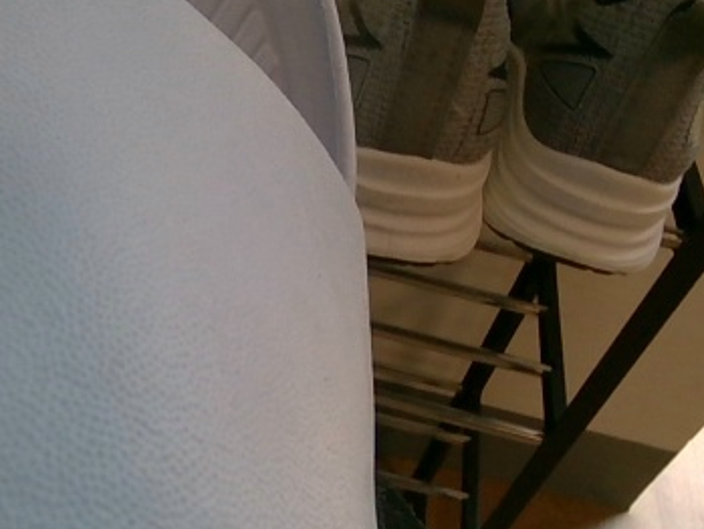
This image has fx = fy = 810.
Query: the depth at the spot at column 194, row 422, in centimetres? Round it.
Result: It's about 6 centimetres away.
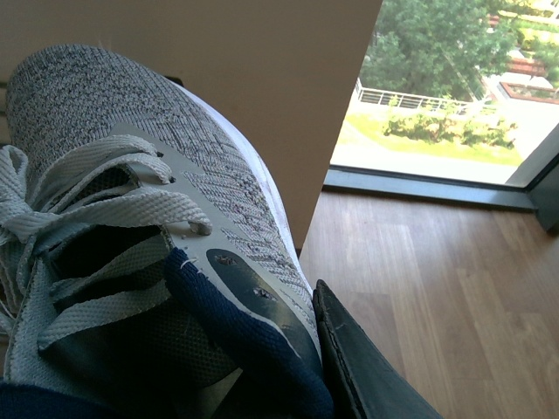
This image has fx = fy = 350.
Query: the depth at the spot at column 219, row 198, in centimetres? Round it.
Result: It's about 10 centimetres away.
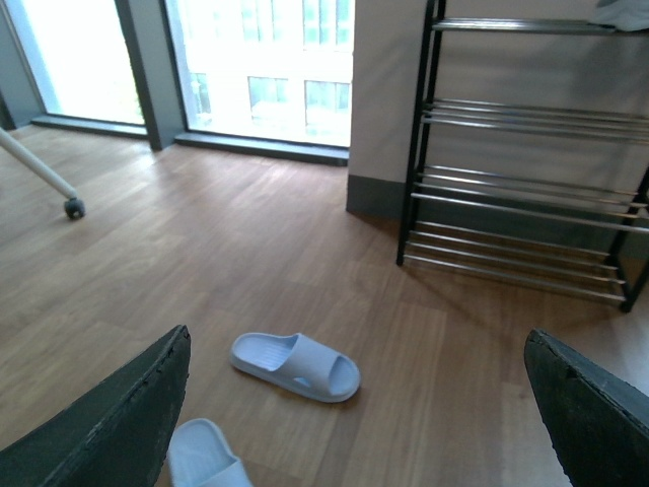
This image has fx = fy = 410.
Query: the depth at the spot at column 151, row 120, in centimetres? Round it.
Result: It's about 163 centimetres away.
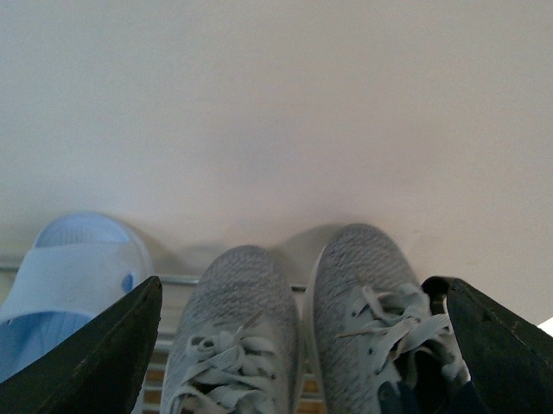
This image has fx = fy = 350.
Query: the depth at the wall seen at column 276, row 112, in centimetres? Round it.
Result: It's about 22 centimetres away.
